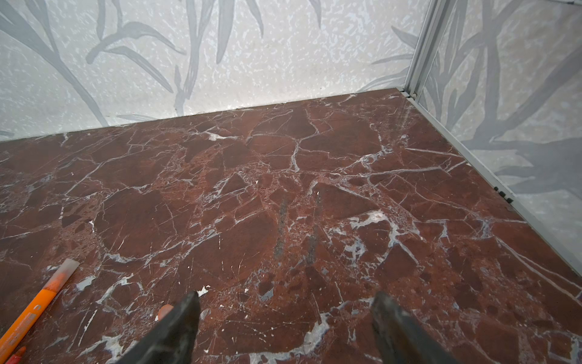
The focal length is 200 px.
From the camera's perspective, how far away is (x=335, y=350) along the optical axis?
0.194 meters

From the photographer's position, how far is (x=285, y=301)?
0.737 feet

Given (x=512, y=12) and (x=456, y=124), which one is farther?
(x=456, y=124)

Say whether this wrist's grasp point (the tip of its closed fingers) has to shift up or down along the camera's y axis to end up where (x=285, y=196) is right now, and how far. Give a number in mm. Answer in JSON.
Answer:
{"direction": "up", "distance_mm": 31}

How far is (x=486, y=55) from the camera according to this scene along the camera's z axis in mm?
356

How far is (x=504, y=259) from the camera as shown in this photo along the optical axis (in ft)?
0.758

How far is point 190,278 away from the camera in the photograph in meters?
0.251

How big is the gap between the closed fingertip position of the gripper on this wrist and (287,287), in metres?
0.152

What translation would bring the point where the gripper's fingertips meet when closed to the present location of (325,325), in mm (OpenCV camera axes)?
(44, 84, 113)

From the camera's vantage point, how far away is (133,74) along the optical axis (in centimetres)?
47.4

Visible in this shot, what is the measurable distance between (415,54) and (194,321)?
627mm

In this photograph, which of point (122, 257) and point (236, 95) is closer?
point (122, 257)

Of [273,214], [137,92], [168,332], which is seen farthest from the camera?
[137,92]

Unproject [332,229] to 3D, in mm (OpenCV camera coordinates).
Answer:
(66, 58, 274)

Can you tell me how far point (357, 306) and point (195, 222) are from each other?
235 millimetres

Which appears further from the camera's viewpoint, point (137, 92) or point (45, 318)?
point (137, 92)

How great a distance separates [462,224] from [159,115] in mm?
661

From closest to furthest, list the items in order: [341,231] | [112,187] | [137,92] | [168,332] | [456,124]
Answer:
[168,332] → [341,231] → [112,187] → [456,124] → [137,92]

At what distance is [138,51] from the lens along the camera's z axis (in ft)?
1.461

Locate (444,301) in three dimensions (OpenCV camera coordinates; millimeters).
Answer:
(166, 114, 210)

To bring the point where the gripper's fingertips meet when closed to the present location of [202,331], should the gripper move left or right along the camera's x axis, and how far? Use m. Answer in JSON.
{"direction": "left", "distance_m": 0.083}

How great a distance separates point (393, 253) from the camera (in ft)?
0.809

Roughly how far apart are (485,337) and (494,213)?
0.503 ft

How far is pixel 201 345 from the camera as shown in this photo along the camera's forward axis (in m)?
0.206

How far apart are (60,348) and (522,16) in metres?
0.711

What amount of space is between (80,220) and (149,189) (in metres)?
0.107

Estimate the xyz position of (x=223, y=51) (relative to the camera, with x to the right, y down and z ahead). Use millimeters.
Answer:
(-133, -277, 458)
